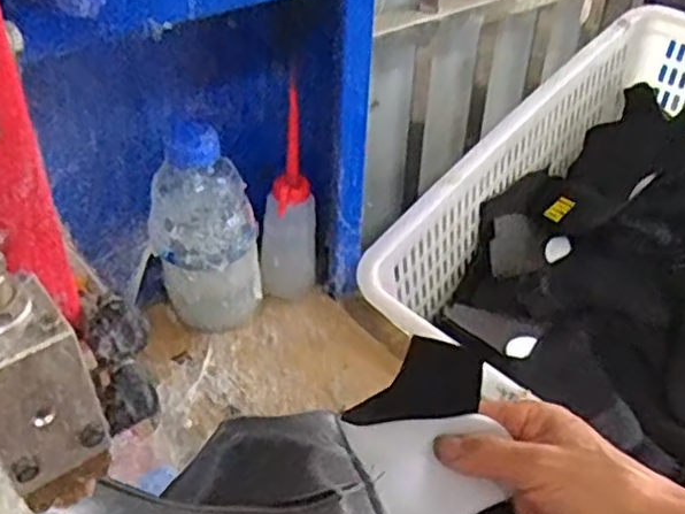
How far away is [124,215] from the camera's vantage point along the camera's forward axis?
639mm

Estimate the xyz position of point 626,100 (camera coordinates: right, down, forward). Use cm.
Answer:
(36.2, -19.9, 95.9)

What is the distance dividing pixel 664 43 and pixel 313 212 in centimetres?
54.0

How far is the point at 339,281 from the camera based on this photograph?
0.692 m

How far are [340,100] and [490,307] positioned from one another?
336 mm

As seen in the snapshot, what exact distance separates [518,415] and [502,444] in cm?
3.1

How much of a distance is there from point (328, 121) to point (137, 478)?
312 millimetres

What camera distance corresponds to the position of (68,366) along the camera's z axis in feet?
0.799

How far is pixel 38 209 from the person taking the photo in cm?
24.8

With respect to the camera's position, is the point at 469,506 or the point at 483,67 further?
the point at 483,67

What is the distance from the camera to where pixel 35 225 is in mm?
251

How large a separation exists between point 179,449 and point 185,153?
22.4 centimetres

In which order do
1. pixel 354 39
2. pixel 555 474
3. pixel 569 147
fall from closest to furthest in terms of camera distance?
pixel 555 474 → pixel 354 39 → pixel 569 147

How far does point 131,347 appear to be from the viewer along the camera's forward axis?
27.5 cm

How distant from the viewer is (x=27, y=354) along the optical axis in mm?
233

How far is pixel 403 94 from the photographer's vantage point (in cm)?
85.5

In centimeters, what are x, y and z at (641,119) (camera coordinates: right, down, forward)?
(36.5, -16.8, 91.9)

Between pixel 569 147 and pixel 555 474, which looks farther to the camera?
pixel 569 147

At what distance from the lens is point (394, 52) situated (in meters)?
0.793

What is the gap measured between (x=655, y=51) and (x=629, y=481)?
71.1cm

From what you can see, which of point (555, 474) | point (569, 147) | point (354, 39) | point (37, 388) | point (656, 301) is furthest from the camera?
point (569, 147)

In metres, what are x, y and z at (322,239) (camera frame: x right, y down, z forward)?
(-0.018, -0.015, 0.680)

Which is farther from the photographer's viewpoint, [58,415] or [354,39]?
[354,39]
